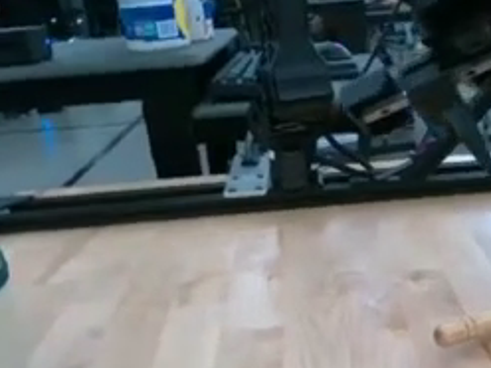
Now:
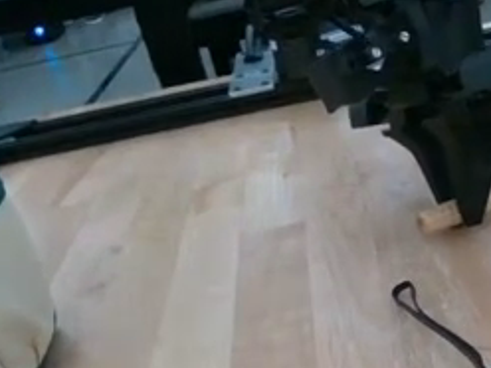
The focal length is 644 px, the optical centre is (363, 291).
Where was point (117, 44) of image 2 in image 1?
[115, 123]
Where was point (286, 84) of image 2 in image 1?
[278, 191]
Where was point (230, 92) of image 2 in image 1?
[225, 192]
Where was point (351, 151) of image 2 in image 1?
[333, 262]
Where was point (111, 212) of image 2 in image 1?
[97, 295]
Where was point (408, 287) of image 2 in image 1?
out of view
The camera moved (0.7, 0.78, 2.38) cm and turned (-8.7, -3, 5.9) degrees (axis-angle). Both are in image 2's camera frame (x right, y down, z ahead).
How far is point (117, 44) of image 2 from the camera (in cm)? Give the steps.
In image 1: (115, 123)
Lens distortion: small
Without the rotation = (115, 123) rotated by (8.7, 3, -5.9) degrees = (120, 44)
Parallax in x = 120 - 117 = 3 px, too small to triangulate
Depth by eye ≈ 458.3 cm
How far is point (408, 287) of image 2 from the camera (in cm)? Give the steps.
In image 1: out of view, so can't triangulate
Depth by eye ≈ 37.7 cm
